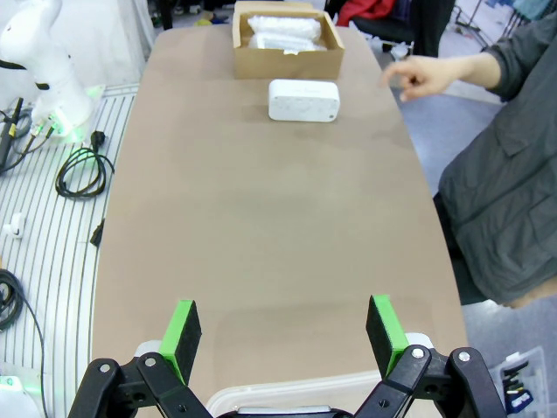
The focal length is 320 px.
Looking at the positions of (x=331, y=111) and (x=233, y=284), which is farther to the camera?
(x=331, y=111)

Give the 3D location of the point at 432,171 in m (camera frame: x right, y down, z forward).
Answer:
(0.931, -0.228, 1.774)

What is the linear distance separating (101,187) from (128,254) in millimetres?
289

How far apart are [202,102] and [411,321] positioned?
57.9 centimetres

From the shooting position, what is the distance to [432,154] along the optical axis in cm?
184.2

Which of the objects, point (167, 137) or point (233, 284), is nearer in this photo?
point (233, 284)

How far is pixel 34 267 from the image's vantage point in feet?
1.875

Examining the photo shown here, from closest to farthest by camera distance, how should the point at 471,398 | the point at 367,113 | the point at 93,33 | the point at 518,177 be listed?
the point at 471,398 < the point at 518,177 < the point at 367,113 < the point at 93,33

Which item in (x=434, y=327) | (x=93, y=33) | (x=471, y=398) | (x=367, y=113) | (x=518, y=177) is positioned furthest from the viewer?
(x=93, y=33)

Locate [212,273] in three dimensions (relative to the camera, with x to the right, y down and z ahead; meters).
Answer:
(-0.099, 0.097, 0.469)

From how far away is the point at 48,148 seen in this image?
72.8 centimetres

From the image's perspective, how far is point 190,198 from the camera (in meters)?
0.530

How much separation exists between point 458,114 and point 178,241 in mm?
2337

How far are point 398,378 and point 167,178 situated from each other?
530mm

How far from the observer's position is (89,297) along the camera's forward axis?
1.820ft

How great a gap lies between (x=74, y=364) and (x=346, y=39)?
104.0cm

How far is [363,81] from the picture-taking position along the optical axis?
0.714 meters

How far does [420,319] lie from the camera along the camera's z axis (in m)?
0.449

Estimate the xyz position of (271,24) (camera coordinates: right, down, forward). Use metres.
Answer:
(-0.017, -0.442, 0.679)

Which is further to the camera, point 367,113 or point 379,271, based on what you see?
point 367,113

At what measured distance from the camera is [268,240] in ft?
1.643

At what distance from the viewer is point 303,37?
0.700 m

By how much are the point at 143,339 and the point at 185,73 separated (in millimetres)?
584
